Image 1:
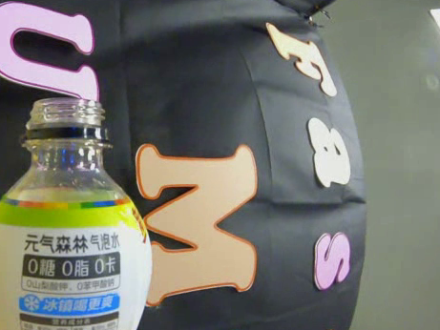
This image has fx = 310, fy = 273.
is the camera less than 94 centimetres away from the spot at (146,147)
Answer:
Yep
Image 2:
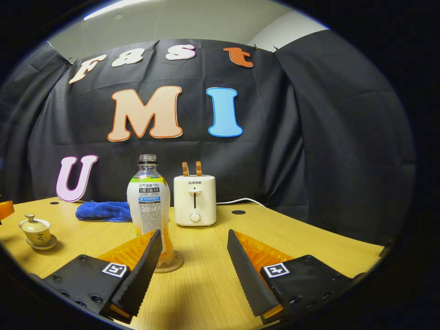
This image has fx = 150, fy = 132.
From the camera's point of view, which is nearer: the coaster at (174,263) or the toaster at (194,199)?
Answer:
the coaster
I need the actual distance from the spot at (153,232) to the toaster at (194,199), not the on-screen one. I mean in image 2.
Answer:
That's roughly 27.9 centimetres.
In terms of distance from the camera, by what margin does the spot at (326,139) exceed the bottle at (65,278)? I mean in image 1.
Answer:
It's 99.3 centimetres deeper.
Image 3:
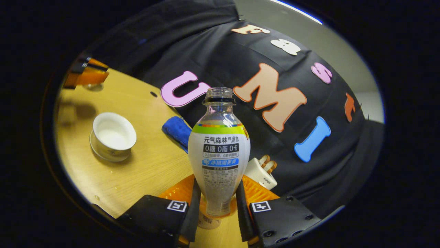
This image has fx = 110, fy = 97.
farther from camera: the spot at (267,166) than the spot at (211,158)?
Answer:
Yep
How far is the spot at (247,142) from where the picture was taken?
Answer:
About 9.3 centimetres.
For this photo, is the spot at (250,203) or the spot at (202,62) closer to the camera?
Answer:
It's the spot at (250,203).
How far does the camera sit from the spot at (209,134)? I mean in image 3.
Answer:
Roughly 8.5 centimetres.
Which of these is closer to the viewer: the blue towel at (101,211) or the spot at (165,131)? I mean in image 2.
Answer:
The blue towel at (101,211) is in front.
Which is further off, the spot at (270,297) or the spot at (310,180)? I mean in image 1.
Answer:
I'd go with the spot at (310,180).
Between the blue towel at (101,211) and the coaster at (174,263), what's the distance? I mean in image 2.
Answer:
approx 32.7 centimetres
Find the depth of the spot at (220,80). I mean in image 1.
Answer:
80.3 centimetres, roughly.
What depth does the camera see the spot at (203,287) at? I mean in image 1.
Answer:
Depth: 67.5 centimetres.
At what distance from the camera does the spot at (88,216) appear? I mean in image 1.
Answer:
Estimated at 7.3 centimetres.
